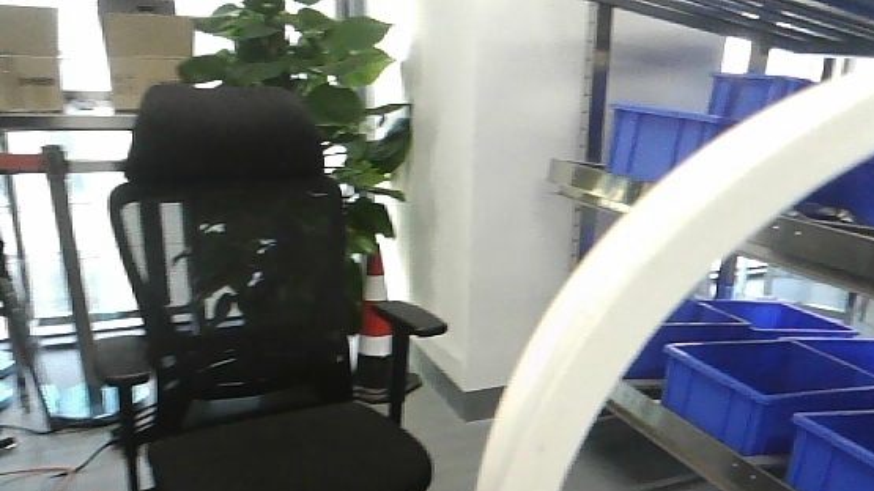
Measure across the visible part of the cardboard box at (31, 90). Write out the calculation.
True size: about 14.6 cm
Edges: (31, 57), (31, 110)
Apparent size = 110 - 57 = 53 px
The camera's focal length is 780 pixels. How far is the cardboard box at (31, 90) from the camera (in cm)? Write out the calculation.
Distance = focal length * true size / apparent size = 780 * 14.6 / 53 = 214.9 cm
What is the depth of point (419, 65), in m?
2.471
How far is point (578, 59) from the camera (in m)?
2.220
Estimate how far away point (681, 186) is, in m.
0.086
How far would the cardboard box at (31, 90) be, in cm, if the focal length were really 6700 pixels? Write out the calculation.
Distance = focal length * true size / apparent size = 6700 * 14.6 / 53 = 1845.7 cm
